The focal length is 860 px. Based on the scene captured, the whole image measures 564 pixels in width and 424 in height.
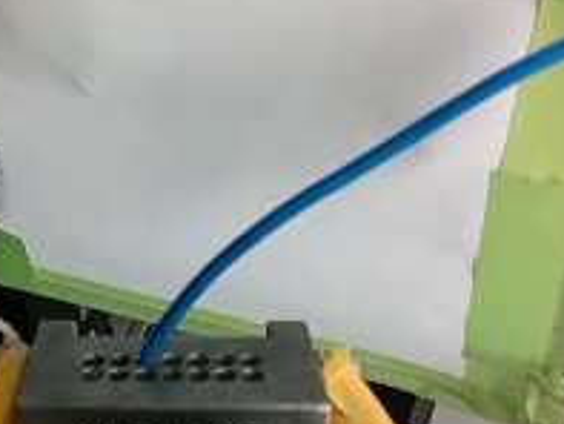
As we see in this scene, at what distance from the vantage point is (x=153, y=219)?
16.29 inches

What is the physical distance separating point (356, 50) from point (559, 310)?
0.439 ft

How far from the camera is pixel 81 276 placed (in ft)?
1.54

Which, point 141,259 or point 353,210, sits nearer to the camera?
point 353,210

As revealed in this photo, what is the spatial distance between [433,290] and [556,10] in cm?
13.7

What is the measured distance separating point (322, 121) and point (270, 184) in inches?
1.75

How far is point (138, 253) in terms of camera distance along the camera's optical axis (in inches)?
17.15

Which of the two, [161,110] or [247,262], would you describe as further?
[247,262]

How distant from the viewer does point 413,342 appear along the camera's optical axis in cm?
40.5

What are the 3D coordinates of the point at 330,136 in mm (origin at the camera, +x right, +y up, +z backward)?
(18, 29, -336)

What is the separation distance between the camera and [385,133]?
1.070 ft

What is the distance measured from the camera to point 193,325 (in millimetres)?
458

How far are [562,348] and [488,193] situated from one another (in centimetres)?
8.5

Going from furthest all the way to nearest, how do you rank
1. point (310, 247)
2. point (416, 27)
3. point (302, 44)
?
point (310, 247) > point (302, 44) > point (416, 27)

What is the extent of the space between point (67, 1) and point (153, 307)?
6.99 inches

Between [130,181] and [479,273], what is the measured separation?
0.528ft

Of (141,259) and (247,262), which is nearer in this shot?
(247,262)

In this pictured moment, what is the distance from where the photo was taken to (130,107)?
1.226ft

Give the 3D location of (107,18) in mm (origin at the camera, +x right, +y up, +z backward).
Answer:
(-71, 79, -350)

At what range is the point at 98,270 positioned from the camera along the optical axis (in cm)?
46.0

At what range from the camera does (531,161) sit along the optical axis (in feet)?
1.02

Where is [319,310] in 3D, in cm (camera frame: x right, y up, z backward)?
(1.8, -4.7, -41.3)

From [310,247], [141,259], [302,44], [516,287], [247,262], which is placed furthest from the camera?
[141,259]
